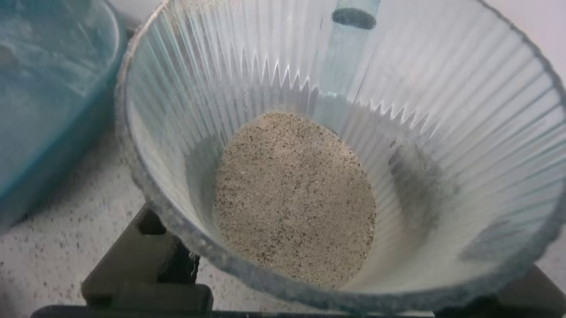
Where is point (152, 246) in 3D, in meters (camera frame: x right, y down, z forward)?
(-0.034, 0.022, 0.076)

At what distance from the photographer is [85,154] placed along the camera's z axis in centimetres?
23.5

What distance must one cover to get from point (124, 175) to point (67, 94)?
9.1 cm

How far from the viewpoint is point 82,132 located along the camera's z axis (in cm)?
18.2

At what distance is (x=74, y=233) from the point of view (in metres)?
0.211

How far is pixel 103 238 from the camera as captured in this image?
214 millimetres

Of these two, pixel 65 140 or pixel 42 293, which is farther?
pixel 42 293

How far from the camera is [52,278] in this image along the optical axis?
0.198 metres

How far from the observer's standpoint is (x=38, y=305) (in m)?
0.190

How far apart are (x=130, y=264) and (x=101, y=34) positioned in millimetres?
188

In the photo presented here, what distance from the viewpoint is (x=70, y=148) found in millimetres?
177

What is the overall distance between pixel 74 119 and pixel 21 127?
0.114 m

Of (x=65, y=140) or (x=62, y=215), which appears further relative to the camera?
(x=62, y=215)

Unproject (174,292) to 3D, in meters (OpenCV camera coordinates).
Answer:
(-0.024, 0.029, 0.063)

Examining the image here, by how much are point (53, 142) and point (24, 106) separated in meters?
0.124

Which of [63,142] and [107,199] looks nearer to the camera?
[63,142]

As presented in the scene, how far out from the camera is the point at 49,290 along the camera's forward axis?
19.5 centimetres
